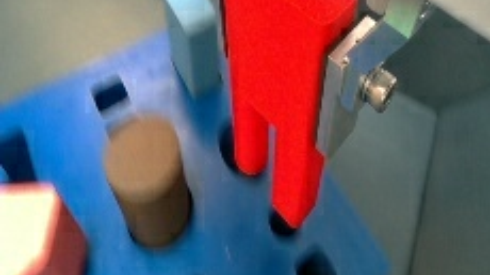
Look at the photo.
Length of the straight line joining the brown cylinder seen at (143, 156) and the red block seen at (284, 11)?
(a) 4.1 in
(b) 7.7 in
a
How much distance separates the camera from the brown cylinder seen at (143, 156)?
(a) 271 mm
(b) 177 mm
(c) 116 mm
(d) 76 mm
b
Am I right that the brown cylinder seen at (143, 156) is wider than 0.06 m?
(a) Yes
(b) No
b
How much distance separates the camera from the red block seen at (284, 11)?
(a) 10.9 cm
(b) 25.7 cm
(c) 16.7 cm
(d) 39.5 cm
a
